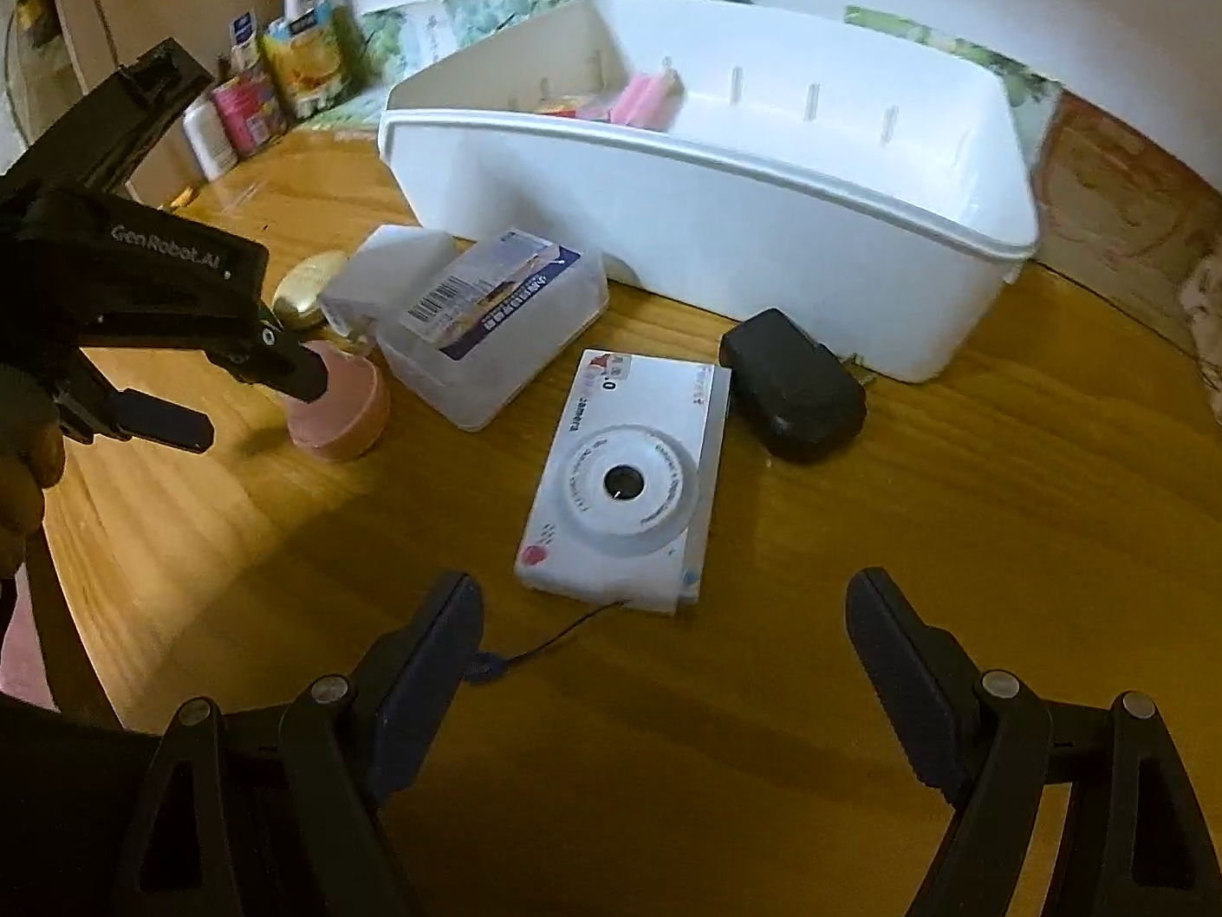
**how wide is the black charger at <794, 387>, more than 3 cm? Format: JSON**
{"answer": true}

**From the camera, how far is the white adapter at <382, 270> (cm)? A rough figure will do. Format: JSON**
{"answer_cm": 22}

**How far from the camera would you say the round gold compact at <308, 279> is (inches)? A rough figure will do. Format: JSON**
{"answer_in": 9}

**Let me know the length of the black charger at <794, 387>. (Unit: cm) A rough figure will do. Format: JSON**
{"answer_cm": 6}

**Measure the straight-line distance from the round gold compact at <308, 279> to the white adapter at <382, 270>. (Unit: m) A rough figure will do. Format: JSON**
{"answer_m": 0.07}

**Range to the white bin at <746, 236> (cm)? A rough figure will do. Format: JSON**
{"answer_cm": 18}

